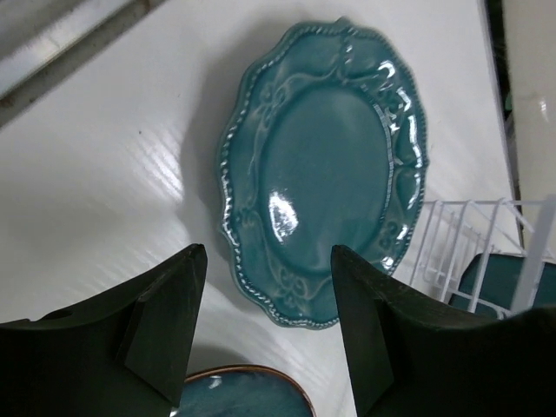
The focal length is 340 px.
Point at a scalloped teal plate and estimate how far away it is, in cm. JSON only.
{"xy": [323, 162], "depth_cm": 23.4}
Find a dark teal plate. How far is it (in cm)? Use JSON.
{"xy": [241, 390], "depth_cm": 19.3}
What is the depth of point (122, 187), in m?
0.161
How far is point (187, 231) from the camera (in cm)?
18.5
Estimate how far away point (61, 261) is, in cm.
14.9
